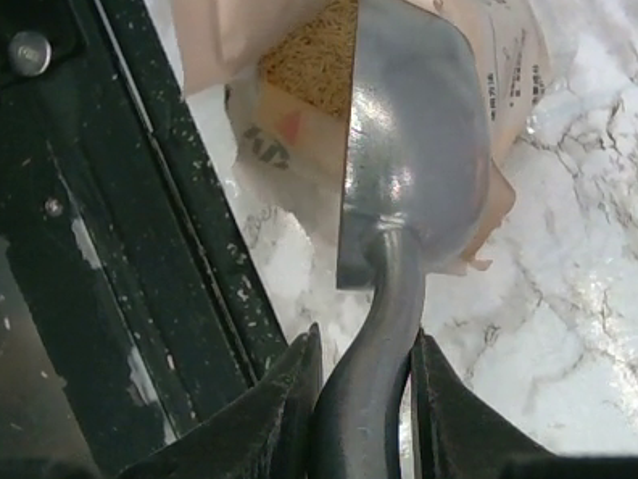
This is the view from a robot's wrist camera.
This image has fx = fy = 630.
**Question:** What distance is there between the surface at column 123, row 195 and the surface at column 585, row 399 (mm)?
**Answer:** 325 mm

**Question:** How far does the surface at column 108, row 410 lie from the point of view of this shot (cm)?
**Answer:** 44.2 cm

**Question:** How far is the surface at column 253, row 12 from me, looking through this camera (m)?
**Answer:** 0.166 m

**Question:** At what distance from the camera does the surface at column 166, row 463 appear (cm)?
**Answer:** 7.6 cm

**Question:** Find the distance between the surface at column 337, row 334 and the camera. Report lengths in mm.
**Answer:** 405 mm

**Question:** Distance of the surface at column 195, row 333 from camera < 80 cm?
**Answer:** Yes

